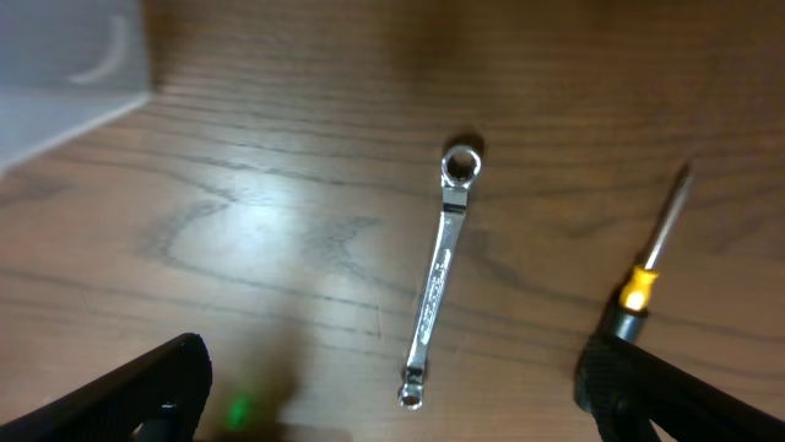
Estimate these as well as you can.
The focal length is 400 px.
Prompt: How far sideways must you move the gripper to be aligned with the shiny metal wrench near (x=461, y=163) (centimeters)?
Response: right: 3.4

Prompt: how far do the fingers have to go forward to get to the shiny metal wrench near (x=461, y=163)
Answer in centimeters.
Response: 11.1

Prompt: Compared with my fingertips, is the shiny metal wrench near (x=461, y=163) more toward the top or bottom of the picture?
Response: top

